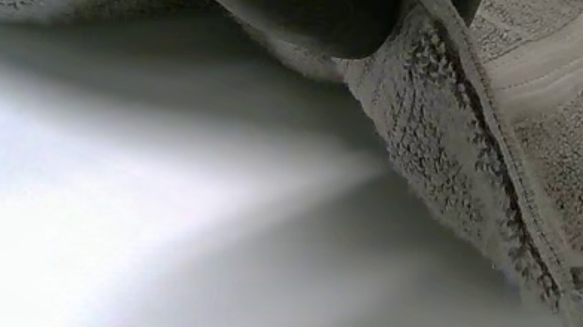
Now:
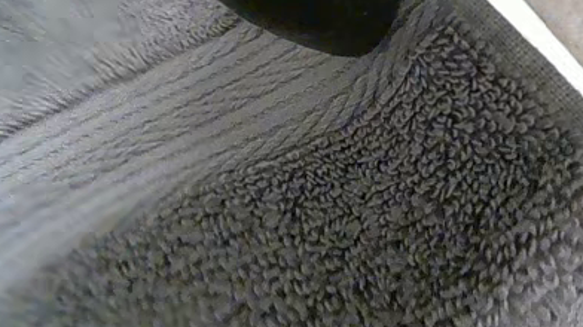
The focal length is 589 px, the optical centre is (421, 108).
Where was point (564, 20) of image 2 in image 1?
out of view
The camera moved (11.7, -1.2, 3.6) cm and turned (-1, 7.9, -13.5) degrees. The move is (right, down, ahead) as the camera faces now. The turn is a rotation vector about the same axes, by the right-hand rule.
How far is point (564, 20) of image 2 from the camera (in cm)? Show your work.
In image 1: out of view, so can't triangulate
Depth ≈ 61.0 cm
